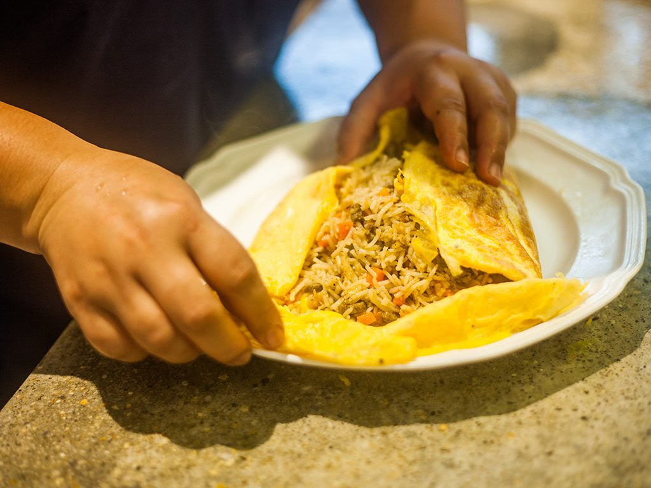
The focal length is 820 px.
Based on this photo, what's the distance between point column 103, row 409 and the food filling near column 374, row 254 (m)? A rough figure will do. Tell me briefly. ~0.17 metres
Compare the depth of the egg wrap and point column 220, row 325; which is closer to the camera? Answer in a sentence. The nearer one is point column 220, row 325.
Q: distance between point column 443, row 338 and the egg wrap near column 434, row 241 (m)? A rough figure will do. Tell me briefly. 0.06 metres or so.
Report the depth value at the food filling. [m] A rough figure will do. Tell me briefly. Roughly 0.48 metres.
